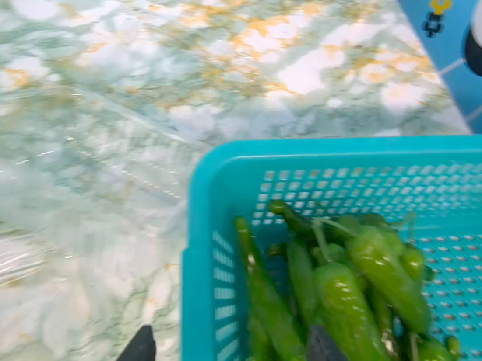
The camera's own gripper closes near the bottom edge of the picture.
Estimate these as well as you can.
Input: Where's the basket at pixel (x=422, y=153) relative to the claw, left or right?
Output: Right
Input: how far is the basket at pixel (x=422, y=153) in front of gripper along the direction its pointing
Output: 11.8 cm
